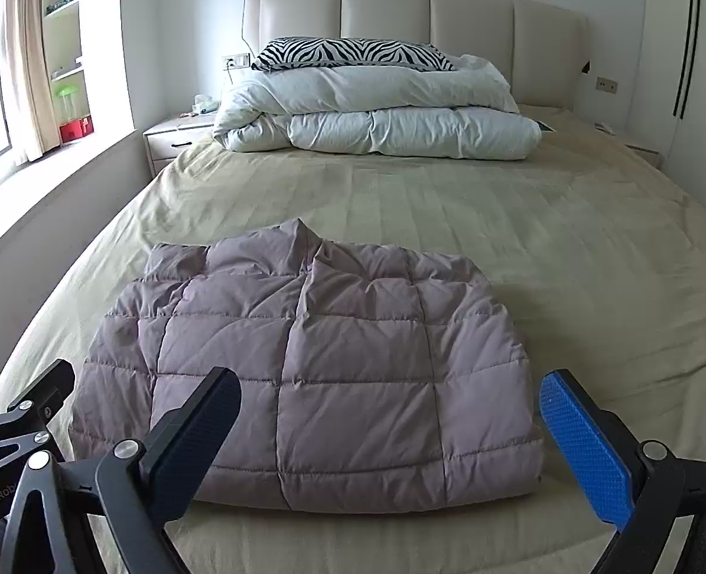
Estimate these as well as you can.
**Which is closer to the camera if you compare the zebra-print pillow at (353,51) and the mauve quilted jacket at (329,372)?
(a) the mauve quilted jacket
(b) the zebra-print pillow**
a

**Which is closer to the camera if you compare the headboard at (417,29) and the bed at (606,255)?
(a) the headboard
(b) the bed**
b

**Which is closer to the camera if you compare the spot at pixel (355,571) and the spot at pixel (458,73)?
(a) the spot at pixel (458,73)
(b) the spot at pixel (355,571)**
b

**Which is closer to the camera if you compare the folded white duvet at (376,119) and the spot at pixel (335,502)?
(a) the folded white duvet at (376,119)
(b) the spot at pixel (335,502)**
b

